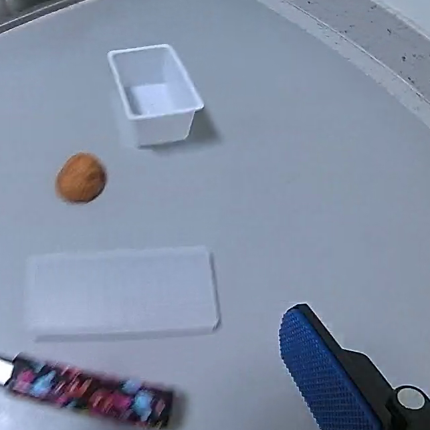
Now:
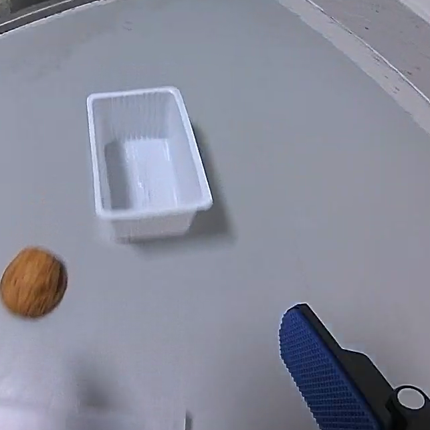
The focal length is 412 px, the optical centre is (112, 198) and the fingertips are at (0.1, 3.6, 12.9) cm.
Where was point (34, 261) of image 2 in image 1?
[83, 159]
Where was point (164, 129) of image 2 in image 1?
[163, 75]
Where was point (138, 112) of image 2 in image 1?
[144, 63]
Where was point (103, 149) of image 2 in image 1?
[123, 87]
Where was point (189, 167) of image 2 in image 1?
[186, 91]
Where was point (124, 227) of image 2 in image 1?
[144, 129]
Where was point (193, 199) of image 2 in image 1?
[191, 106]
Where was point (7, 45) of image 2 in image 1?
[28, 32]
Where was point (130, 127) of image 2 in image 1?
[139, 76]
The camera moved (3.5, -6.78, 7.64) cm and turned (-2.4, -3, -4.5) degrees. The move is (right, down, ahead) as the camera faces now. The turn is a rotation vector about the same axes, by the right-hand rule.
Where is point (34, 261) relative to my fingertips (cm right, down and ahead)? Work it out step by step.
Same point in image 1: (83, 159)
Lens distortion: small
With the camera's turn undone = (83, 159) rotated by (2.4, 3, 4.5) degrees = (108, 140)
Shift in y = 140 - 261 = -121 px
Pixels from centre = 140 - 198 = -58 px
Depth = (focal length * move down - pixels from centre * move ahead) / shift = (412 * (-6.78) - (-58) * 7.64) / (-121) = (-2793.36 - (-443.12)) / (-121) = -2350.24 / (-121) = 19.4 cm
Right of the camera = (x - centre x) * depth / focal length = (34 - 112) * 19.4 / 412 = -3.7 cm
Down from the camera = (y - centre y) * depth / focal length = (261 - 198) * 19.4 / 412 = 3.0 cm
From the fingertips = (right, down, depth) - fingertips = (-3.7, 3.0, 19.4) - (0.1, 3.6, 12.9) = (-3.8, -0.6, 6.5) cm
Between the fingers? no
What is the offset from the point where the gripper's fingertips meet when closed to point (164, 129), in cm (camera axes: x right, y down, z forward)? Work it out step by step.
Same point in image 1: (163, 75)
Lens distortion: small
With the camera's turn undone = (163, 75) rotated by (2.4, 3, 4.5) degrees = (196, 60)
Shift in y = 60 - 129 = -69 px
Pixels from centre = 60 - 198 = -138 px
Depth = (focal length * move down - pixels from centre * move ahead) / shift = (412 * (-6.78) - (-138) * 7.64) / (-69) = (-2793.36 - (-1054.32)) / (-69) = -1739.04 / (-69) = 25.2 cm
Right of the camera = (x - centre x) * depth / focal length = (164 - 112) * 25.2 / 412 = 3.2 cm
Down from the camera = (y - centre y) * depth / focal length = (129 - 198) * 25.2 / 412 = -4.2 cm
From the fingertips = (right, down, depth) - fingertips = (3.2, -4.2, 25.2) - (0.1, 3.6, 12.9) = (3.1, -7.8, 12.3) cm
Between the fingers? no
